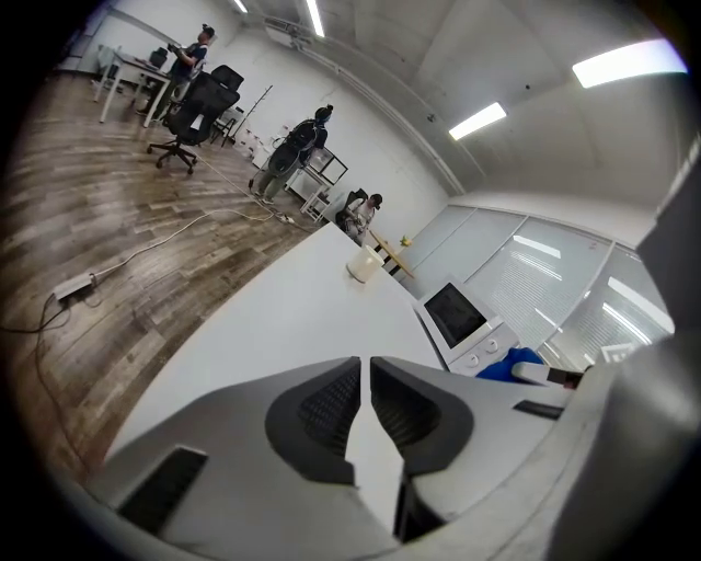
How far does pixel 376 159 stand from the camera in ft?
9.842

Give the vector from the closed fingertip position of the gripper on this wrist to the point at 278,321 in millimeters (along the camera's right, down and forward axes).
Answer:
(-110, 4, 78)

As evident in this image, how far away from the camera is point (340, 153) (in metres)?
2.899

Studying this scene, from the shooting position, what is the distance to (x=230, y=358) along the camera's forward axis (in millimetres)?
115

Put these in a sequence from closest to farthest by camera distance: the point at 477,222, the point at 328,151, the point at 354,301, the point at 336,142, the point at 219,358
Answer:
the point at 219,358 → the point at 354,301 → the point at 477,222 → the point at 328,151 → the point at 336,142

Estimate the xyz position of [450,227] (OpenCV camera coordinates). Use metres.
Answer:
(1.619, -0.876, 2.721)

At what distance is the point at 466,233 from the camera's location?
7.435ft

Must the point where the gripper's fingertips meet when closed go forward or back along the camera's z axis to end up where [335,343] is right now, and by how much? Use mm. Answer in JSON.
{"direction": "forward", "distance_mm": 127}

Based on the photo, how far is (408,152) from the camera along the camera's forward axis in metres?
2.979

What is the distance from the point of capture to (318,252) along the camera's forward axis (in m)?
0.424

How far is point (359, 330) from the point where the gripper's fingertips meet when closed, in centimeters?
21.0

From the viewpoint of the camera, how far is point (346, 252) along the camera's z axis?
0.626 m

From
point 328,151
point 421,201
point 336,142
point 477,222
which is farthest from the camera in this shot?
point 421,201

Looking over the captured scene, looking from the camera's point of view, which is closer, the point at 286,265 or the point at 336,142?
the point at 286,265

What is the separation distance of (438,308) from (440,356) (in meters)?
0.203

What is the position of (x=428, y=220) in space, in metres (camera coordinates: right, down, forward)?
(1.555, -1.266, 3.551)

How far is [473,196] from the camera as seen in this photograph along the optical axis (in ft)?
8.779

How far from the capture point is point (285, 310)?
0.685 feet

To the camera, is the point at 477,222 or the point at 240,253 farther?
the point at 477,222

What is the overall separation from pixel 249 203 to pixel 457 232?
3080mm

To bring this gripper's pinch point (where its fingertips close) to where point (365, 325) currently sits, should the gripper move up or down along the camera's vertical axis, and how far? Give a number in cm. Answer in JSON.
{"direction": "down", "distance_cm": 5.4}

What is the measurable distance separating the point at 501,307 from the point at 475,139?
10.063ft

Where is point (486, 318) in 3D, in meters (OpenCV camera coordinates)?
(0.423, 0.144, 0.469)

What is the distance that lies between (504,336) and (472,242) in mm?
2104

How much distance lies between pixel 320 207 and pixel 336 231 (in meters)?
2.611

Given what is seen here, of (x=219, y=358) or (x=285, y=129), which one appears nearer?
(x=219, y=358)

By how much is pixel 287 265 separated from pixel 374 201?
280.0cm
